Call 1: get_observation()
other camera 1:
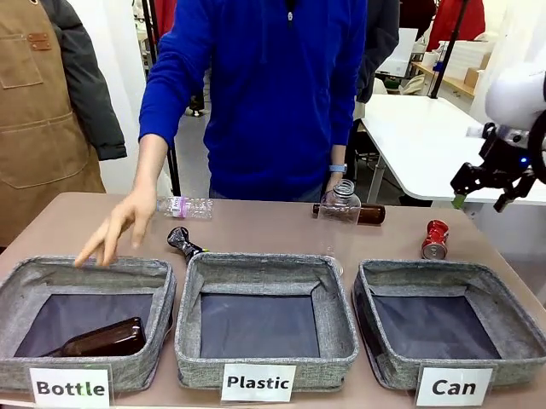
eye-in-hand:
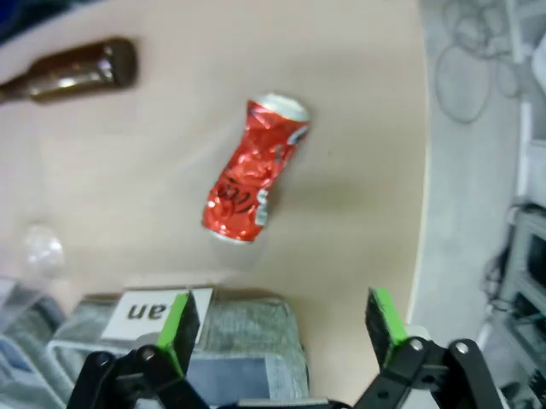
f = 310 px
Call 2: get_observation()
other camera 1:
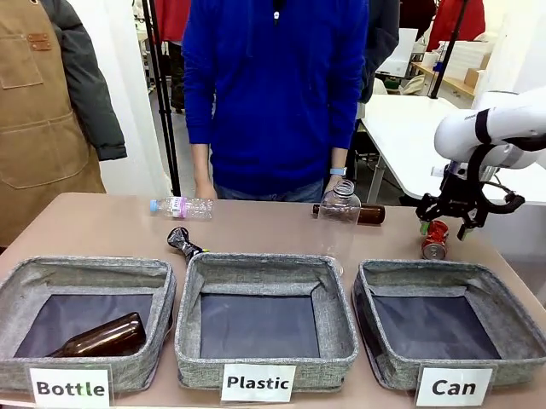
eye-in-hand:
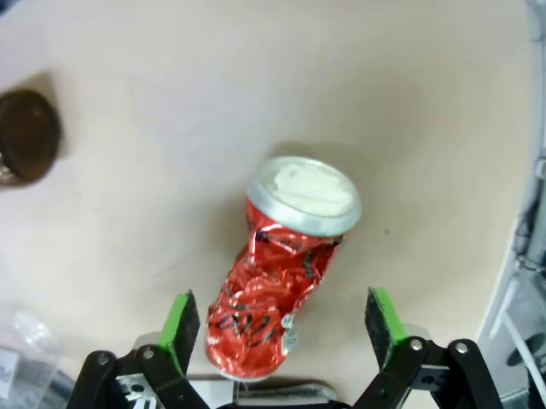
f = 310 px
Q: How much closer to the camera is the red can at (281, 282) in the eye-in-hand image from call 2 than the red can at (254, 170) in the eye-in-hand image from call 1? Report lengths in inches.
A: 4.6 inches.
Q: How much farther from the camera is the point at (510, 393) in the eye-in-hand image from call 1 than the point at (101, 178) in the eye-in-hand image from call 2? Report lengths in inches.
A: 48.7 inches.
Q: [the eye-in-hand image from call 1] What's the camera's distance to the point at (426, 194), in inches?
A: 11.0 inches.
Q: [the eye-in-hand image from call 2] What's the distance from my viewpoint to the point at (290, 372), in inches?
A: 9.3 inches.
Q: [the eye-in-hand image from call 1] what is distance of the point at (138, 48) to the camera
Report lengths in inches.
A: 9.9 inches.
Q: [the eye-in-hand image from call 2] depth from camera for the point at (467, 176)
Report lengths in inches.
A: 5.7 inches.
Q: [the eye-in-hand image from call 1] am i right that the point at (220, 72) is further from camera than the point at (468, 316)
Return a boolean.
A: False
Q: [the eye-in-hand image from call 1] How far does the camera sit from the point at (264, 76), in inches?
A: 10.1 inches.
